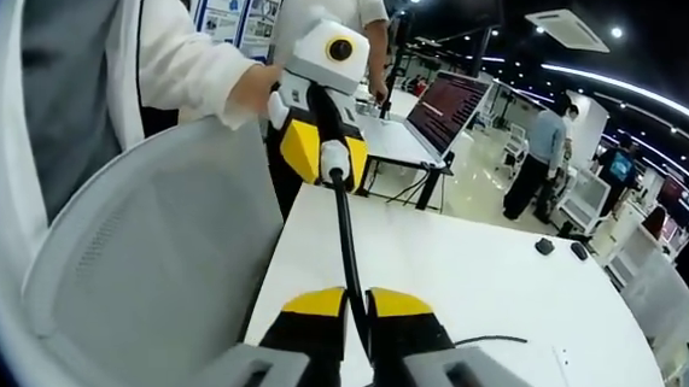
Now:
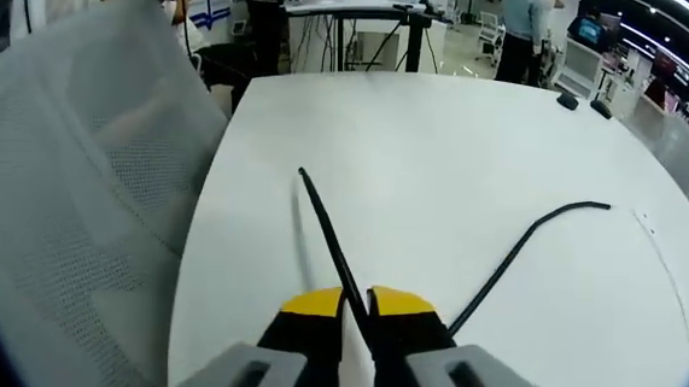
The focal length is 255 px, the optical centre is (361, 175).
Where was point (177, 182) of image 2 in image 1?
[252, 264]
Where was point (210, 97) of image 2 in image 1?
[277, 203]
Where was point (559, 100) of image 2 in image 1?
[536, 246]
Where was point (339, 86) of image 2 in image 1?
[366, 214]
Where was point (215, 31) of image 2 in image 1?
hidden
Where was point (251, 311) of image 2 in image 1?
hidden
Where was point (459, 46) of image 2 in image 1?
[485, 149]
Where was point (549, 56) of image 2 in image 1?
[564, 177]
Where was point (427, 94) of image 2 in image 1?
[430, 234]
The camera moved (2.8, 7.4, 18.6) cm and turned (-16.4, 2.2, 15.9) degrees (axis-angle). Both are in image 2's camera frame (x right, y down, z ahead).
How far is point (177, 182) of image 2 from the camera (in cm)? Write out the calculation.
Same point in image 1: (252, 264)
Lens distortion: too large to triangulate
Depth ≈ 21.3 cm
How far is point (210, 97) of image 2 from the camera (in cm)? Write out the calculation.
Same point in image 1: (277, 203)
Lens distortion: too large to triangulate
Depth ≈ 30.1 cm
